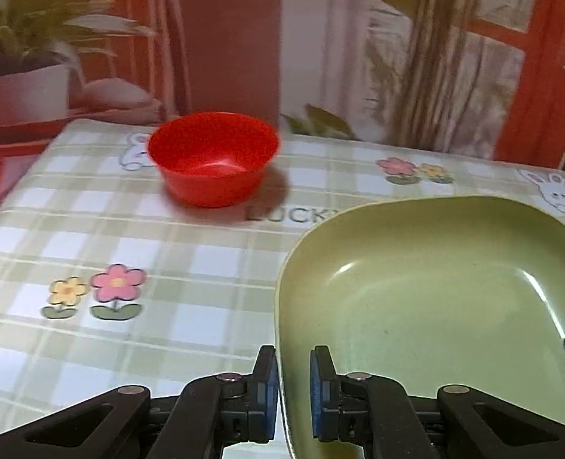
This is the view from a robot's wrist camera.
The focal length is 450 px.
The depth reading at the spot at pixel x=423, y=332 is 0.189 metres.
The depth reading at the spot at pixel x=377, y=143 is 0.545 metres.
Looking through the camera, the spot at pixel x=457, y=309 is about 0.196 metres away.
